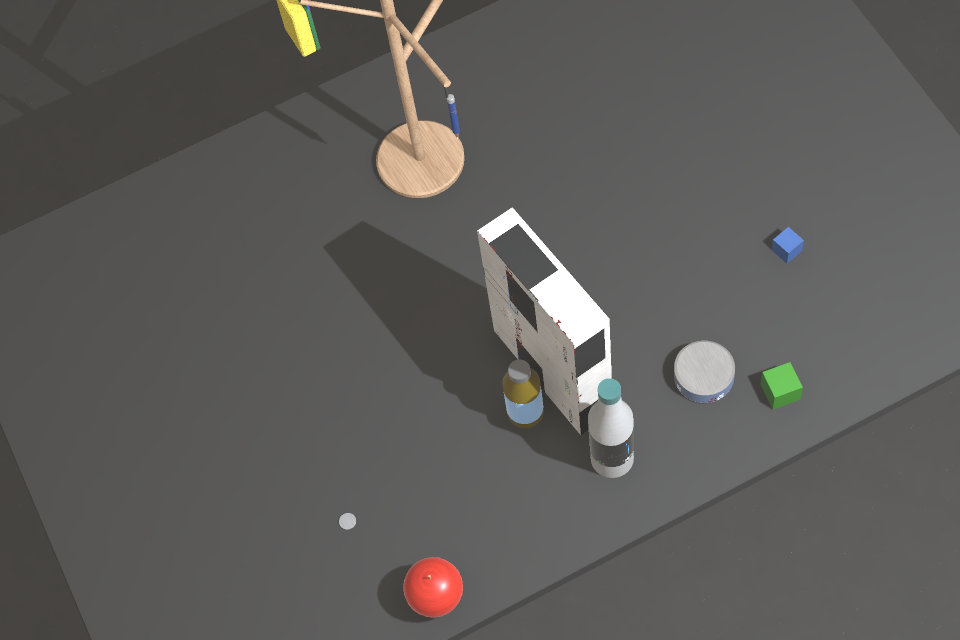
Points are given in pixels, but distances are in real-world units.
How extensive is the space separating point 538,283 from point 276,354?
0.499 metres

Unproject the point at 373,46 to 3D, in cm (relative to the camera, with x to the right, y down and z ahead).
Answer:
(-22.4, -57.6, 364.9)

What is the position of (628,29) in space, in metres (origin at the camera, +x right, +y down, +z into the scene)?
(0.235, -0.460, 2.747)

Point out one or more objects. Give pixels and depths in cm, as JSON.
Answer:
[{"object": "box", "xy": [545, 316], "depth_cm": 221.8}, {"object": "sponge", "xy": [299, 25], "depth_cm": 233.7}]

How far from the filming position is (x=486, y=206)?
2.621m

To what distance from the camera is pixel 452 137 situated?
2.666m

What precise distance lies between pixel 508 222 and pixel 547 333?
15.4 centimetres

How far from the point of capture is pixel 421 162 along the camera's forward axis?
8.694 ft

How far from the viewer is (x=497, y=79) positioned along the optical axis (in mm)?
2725

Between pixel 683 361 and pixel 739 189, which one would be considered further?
pixel 739 189

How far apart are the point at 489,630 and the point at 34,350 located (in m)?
0.971

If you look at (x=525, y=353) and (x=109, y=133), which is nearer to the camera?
(x=525, y=353)

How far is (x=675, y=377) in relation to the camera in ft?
8.007

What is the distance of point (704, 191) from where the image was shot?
2601mm

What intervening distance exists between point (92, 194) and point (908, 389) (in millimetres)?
1264

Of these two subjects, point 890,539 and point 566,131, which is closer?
point 566,131

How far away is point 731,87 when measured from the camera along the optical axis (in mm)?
2681

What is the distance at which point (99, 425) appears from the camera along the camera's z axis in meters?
2.509
